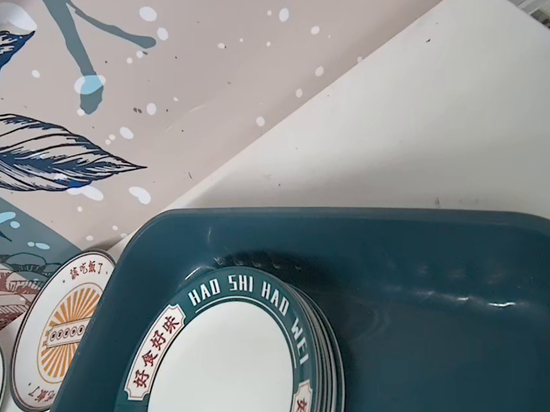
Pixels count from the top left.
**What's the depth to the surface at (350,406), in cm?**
Close to 28.4 centimeters.

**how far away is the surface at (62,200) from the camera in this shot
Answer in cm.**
It's about 50.4 centimeters away.

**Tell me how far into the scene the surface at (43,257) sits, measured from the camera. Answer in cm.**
Estimated at 54.7 centimeters.

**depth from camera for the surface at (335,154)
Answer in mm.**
Somewhere near 416 millimeters.

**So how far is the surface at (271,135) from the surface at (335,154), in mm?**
About 91 millimeters, straight-line.

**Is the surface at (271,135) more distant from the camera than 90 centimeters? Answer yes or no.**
no

